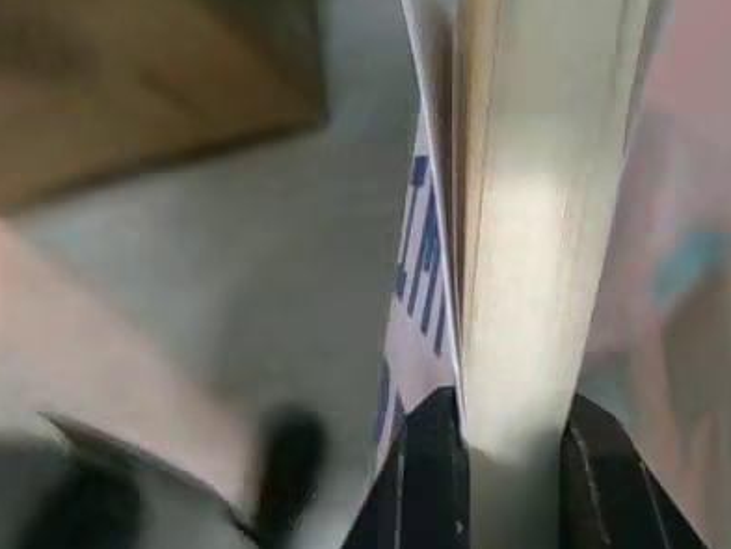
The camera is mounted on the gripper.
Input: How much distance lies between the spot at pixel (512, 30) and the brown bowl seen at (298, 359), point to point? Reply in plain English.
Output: This image doesn't seem to have a brown bowl in it.
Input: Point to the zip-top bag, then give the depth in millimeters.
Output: I don't see any zip-top bag in this image.
